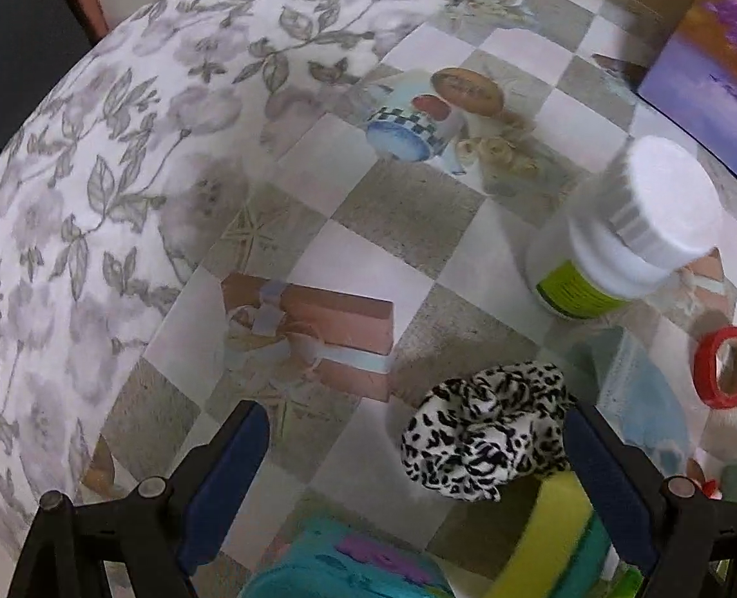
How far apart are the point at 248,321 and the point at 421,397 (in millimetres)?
95

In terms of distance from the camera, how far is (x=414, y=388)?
188 mm

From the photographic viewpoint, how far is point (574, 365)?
188 millimetres

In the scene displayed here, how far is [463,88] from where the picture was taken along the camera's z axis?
0.781 ft

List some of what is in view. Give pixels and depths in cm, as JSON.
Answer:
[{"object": "leopard-print scrunchie", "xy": [483, 451], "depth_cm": 14.4}, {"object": "yellow-green sponge", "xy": [551, 557], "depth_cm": 11.2}, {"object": "white pill bottle", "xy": [622, 235], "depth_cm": 11.6}]

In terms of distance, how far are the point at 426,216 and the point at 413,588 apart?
0.585 ft

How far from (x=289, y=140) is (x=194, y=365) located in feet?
0.469

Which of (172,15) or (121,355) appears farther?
(172,15)

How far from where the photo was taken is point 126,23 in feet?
0.935

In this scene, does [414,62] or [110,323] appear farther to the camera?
[414,62]

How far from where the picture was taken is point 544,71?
0.245 m

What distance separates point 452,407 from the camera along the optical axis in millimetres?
168

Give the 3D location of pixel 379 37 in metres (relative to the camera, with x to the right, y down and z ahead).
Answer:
(0.003, -0.199, 0.254)

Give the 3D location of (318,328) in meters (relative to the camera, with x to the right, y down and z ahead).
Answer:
(-0.025, 0.015, 0.197)

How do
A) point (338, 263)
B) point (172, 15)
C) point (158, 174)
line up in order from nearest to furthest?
point (338, 263)
point (158, 174)
point (172, 15)

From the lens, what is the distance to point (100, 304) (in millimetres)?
204

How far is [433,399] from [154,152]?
9.35 inches

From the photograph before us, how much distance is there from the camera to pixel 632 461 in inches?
2.81
